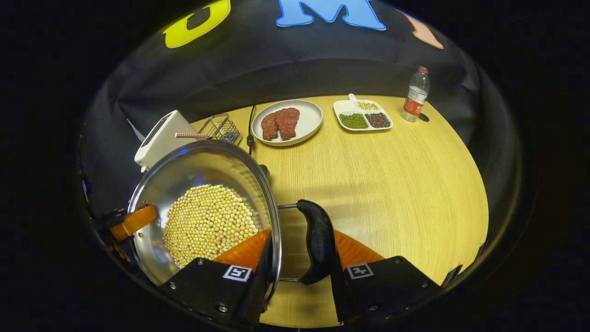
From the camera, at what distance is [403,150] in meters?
0.299

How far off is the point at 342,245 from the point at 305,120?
38.8 centimetres

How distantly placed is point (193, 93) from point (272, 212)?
2.060 ft

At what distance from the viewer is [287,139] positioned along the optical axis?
1.223 ft

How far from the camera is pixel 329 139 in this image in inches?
14.31

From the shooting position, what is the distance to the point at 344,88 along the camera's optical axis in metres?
0.446

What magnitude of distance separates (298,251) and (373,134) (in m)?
0.358

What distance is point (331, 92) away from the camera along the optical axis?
46.8 centimetres

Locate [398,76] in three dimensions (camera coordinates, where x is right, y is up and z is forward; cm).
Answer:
(37.7, 38.8, 33.6)

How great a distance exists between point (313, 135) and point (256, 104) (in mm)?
312

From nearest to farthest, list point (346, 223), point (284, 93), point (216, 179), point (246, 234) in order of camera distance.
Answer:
point (246, 234), point (216, 179), point (346, 223), point (284, 93)

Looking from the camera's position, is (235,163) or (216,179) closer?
(235,163)

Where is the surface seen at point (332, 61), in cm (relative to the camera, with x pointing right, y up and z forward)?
(11.7, 39.2, 34.1)

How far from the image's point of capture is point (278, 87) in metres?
0.450

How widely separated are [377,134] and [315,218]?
0.339m

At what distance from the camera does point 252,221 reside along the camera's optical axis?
0.566 ft

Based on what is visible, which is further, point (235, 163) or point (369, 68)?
point (369, 68)

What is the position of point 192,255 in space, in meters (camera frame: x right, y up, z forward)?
(-0.148, -0.140, 0.137)

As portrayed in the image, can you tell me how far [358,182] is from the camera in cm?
28.3

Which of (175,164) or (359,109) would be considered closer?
(175,164)

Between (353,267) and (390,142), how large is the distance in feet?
1.194

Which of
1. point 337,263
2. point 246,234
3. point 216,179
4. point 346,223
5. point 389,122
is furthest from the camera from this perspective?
point 389,122

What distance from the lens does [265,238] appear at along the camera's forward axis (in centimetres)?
11.6
